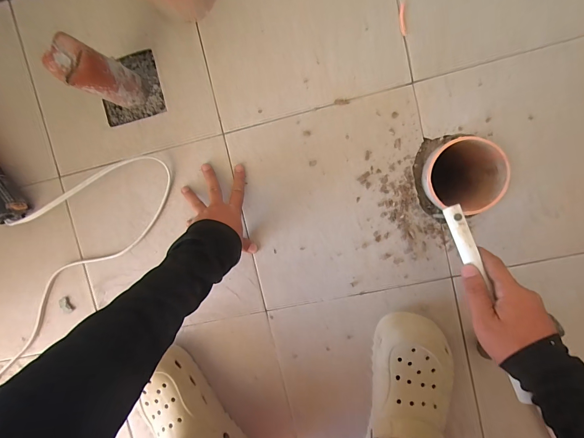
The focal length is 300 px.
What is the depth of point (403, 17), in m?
0.427
